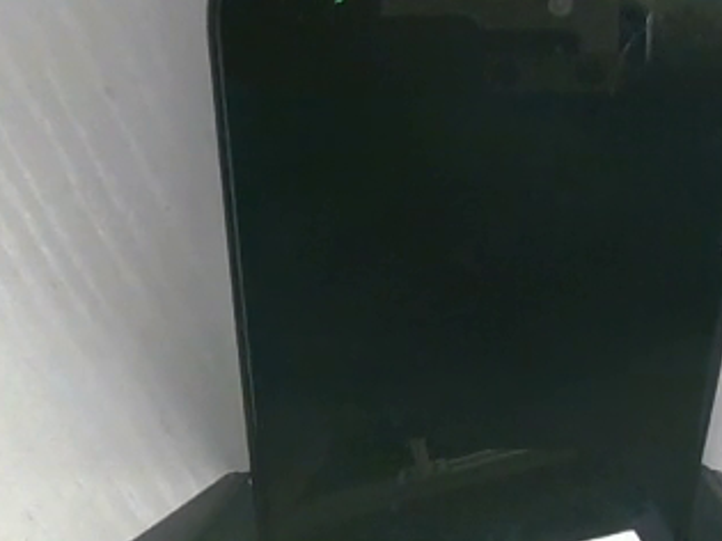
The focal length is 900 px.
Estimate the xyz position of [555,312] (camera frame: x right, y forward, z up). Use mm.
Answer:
(28, 128, -6)

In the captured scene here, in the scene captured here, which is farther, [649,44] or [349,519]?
[349,519]

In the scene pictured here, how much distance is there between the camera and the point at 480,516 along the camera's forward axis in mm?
142

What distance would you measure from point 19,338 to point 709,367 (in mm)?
109

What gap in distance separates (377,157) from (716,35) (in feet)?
0.153

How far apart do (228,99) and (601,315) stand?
0.194 feet

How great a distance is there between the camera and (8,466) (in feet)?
0.530

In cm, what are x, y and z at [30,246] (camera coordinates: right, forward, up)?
(-4.9, 14.5, 0.3)

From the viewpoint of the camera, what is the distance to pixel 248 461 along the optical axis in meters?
0.155

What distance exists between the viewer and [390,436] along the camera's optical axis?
13.9cm

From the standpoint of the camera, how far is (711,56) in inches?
4.49

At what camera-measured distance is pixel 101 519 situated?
16.3 centimetres

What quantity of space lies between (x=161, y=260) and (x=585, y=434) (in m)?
0.070

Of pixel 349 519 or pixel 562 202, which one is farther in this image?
pixel 349 519

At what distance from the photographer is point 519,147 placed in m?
0.121

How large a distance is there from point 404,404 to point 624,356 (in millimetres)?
34

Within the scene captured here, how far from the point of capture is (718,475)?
131 millimetres

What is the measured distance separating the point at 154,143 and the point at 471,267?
48mm

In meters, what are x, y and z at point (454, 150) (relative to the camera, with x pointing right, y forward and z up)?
(0.013, 0.122, 0.016)

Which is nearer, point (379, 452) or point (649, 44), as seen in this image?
point (649, 44)

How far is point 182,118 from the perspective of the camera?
0.134 m
